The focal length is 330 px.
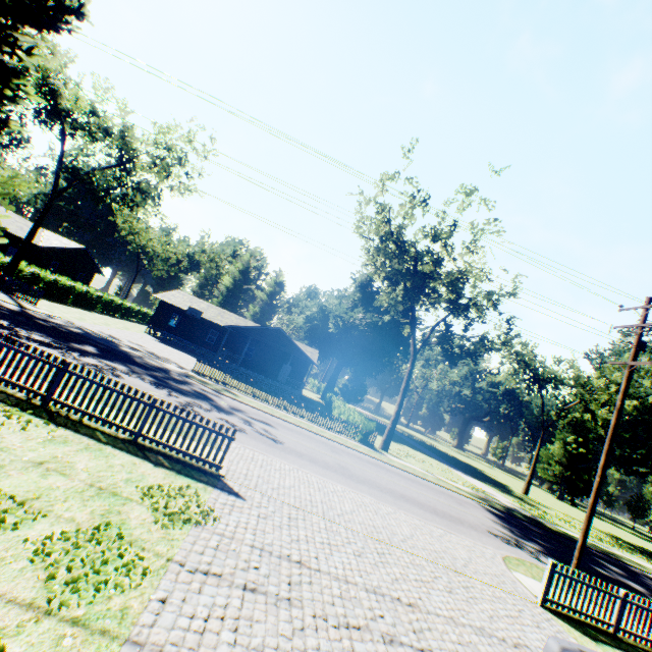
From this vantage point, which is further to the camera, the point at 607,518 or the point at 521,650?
the point at 607,518

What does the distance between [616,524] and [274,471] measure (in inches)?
3307

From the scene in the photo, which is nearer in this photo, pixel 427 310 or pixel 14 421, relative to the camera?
pixel 14 421

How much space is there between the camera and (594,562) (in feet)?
61.4

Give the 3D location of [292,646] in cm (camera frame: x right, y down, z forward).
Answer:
(-47, 450, 458)

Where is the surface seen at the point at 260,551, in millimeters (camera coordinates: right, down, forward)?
(-1292, 4437, 6410)

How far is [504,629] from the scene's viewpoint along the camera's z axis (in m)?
7.44

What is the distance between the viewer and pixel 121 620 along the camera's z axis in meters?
3.91

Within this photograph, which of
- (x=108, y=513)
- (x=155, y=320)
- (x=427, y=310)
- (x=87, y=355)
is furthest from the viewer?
(x=155, y=320)

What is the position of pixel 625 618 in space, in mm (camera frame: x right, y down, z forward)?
(9043, 8858, 9859)

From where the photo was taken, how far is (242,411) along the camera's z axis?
61.7 feet

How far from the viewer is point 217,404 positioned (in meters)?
17.5

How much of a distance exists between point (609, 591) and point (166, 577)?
504 inches

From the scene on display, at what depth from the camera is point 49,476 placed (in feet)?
19.5

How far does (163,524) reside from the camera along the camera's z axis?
5926 mm

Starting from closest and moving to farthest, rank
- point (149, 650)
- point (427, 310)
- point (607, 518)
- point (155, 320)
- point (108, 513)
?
point (149, 650) → point (108, 513) → point (427, 310) → point (155, 320) → point (607, 518)

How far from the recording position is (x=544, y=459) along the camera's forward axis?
6462 cm

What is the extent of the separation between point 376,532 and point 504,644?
368 cm

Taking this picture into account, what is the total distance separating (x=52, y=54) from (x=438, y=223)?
30.1 meters

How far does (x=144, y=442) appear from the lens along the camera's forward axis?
8852 millimetres

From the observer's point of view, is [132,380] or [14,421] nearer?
[14,421]

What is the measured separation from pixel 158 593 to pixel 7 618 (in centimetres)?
161

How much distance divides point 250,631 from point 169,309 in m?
40.7
